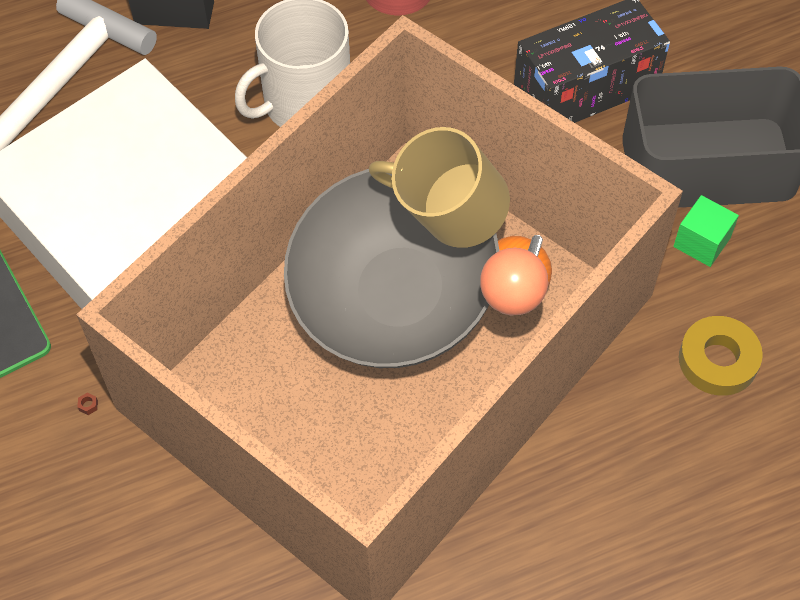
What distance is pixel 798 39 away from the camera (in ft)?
4.731

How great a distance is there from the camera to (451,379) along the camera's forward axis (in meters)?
1.242

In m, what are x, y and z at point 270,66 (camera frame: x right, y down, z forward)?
(-0.123, -0.221, 1.312)

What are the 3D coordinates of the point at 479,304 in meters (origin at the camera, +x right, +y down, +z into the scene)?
(0.070, 0.004, 1.219)

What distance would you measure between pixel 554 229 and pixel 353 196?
0.630 feet

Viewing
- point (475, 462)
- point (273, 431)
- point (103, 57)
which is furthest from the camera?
point (103, 57)

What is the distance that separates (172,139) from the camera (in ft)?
4.253

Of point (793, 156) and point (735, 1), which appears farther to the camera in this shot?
point (735, 1)

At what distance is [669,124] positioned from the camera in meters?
1.384

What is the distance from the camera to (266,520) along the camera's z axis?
114.1cm

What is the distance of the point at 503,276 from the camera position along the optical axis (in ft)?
3.720

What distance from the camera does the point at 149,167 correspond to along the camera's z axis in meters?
1.280

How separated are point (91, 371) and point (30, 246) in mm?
141

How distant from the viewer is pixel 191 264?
1.165 metres

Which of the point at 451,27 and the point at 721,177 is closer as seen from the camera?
the point at 721,177

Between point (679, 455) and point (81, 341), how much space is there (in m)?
0.547

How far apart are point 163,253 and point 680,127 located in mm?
557
